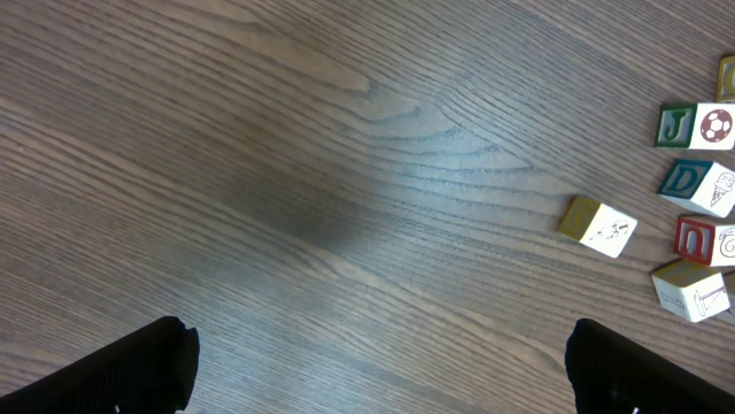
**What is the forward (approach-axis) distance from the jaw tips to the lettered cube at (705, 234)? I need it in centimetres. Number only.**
15.9

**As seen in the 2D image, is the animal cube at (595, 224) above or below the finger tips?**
above

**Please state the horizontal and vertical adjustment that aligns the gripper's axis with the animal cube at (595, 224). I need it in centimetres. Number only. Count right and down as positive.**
(+15.4, +4.9)

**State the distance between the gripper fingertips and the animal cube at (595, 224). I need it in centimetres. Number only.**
22.1

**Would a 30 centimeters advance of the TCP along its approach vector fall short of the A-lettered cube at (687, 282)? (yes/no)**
no

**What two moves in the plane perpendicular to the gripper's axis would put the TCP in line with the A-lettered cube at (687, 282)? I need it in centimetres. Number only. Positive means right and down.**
(+23.1, +9.4)

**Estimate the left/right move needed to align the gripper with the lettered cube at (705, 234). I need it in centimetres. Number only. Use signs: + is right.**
+24.2

